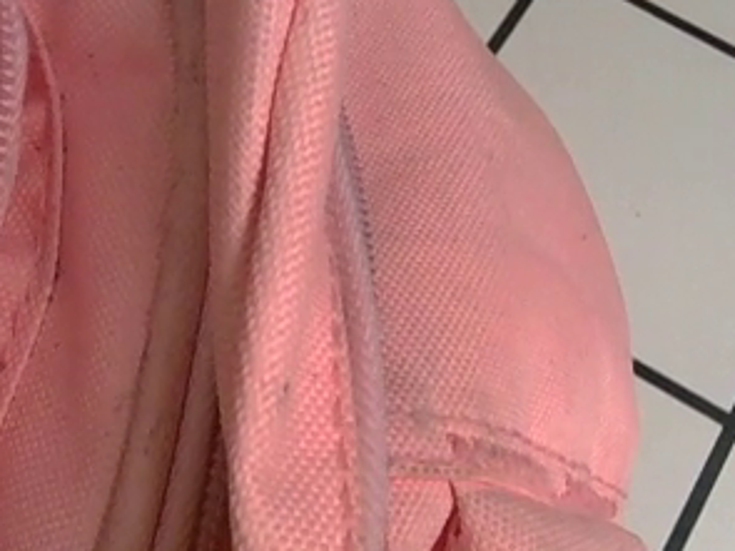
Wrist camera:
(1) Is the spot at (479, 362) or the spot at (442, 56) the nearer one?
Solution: Closer: the spot at (479, 362)
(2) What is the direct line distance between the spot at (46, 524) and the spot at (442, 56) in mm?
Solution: It's about 77 millimetres.
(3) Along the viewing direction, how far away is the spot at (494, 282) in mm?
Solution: Maybe 113 millimetres.
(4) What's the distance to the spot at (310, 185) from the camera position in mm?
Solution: It's roughly 81 millimetres from the lens.
